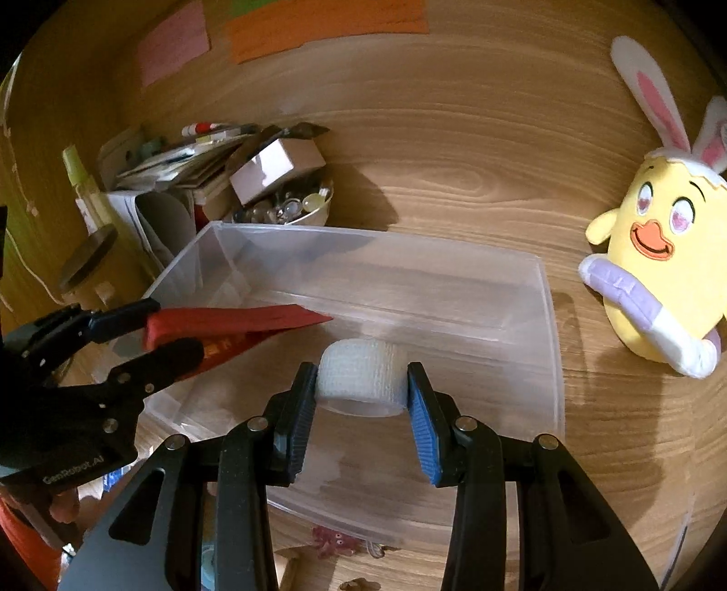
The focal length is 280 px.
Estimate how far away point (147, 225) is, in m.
0.20
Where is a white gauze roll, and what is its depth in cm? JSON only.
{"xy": [362, 374], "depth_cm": 10.0}
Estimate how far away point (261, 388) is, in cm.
19.1
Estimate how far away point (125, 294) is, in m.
0.18
